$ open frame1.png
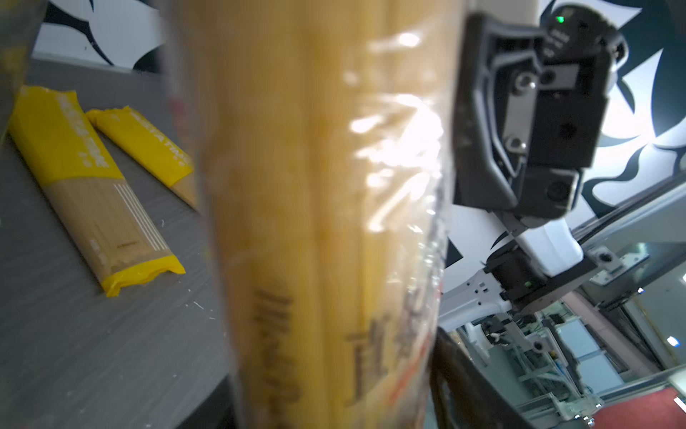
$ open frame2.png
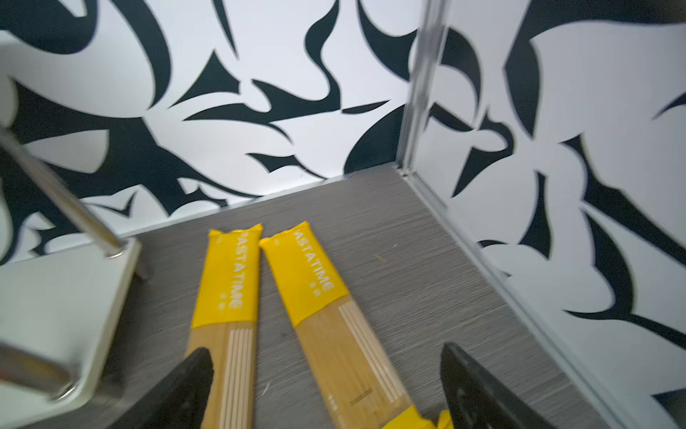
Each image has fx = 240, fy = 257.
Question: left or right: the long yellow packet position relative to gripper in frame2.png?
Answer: left

